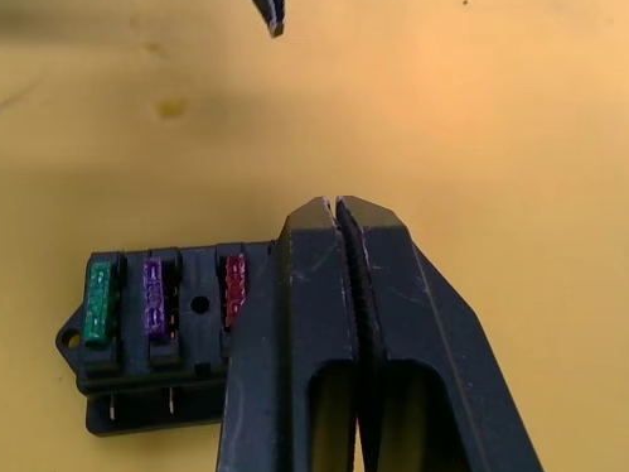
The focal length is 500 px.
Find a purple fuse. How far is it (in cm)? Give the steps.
Location: (155, 323)
Opposite edges: (149, 259), (157, 339)
Size in the image = √((157 − 149)² + (339 − 259)²) = 80 px
Actual size ≈ 2.0 cm
Distance = focal length × actual size / size in the image = 500 × 2.0 / 80 = 12.5 cm
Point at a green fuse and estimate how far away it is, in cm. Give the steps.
Location: (98, 300)
Opposite edges: (97, 345), (101, 263)
Size in the image = √((101 − 97)² + (345 − 263)²) = 82 px
Actual size ≈ 2.0 cm
Distance = focal length × actual size / size in the image = 500 × 2.0 / 82 = 12.2 cm
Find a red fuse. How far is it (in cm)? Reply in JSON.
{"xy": [236, 263], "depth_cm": 13.1}
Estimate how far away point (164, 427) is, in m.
0.131
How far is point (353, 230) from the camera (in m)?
0.080
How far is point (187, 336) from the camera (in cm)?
12.5
